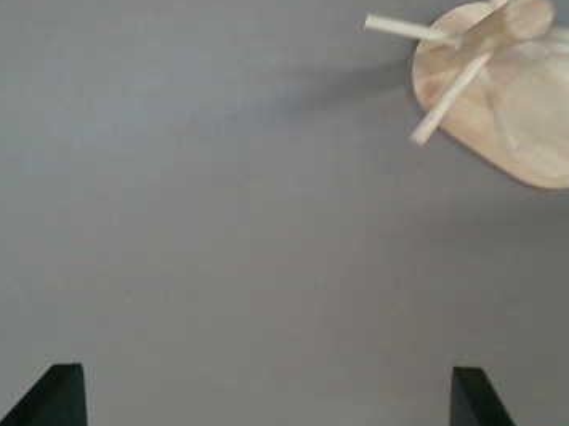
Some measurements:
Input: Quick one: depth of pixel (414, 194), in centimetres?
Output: Somewhere near 62.0cm.
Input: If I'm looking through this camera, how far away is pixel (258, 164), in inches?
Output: Roughly 25.0in from the viewpoint.
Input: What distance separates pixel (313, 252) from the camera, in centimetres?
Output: Depth: 64.3cm.
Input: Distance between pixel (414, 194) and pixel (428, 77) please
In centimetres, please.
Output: 11.7cm or so.
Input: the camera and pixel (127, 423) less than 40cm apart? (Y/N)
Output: N
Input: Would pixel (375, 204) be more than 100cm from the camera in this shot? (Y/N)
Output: N
